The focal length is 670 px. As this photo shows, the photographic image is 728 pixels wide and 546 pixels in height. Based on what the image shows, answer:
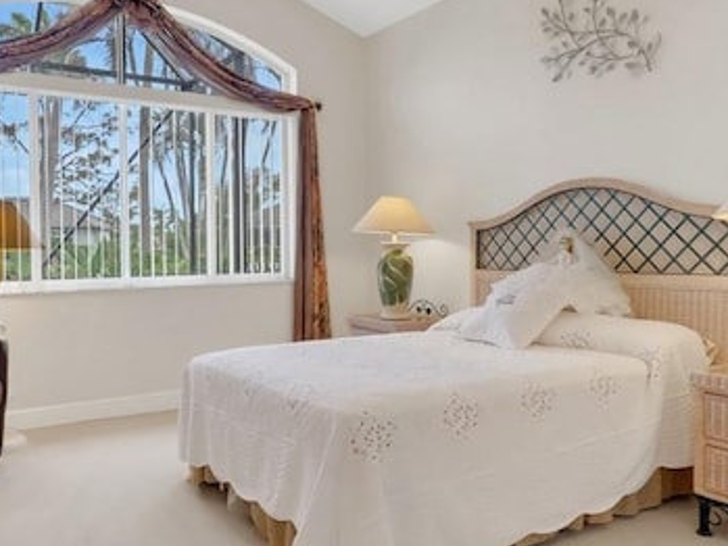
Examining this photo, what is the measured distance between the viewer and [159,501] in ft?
10.0

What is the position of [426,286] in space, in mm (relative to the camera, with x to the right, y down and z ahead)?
(465, 104, 5159)

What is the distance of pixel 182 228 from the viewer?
5033 millimetres

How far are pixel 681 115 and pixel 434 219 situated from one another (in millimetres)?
1944

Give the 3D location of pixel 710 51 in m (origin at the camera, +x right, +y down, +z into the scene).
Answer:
(1.66, -1.07, 3.35)

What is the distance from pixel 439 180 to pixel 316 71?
1412mm

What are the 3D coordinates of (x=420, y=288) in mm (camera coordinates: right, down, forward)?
(423, 121, 5223)

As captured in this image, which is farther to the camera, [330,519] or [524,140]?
[524,140]

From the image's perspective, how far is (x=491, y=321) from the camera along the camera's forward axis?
11.1ft

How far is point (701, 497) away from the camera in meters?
2.75

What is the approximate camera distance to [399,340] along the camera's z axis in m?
3.48

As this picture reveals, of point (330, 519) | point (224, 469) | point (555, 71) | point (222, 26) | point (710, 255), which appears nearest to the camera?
point (330, 519)

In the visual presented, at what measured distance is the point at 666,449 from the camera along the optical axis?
2.98m

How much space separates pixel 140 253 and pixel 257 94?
4.87ft

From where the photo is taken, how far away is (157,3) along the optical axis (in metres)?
4.67

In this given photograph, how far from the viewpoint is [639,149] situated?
3.66 m

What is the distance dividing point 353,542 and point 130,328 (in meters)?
3.09

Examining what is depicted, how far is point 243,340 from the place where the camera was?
5158 mm

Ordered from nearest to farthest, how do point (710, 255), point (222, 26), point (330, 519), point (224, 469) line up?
point (330, 519), point (224, 469), point (710, 255), point (222, 26)

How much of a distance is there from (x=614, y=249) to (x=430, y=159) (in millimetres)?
1725

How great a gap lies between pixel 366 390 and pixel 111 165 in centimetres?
318

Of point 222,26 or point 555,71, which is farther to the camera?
point 222,26

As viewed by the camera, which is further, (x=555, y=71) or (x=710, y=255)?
(x=555, y=71)
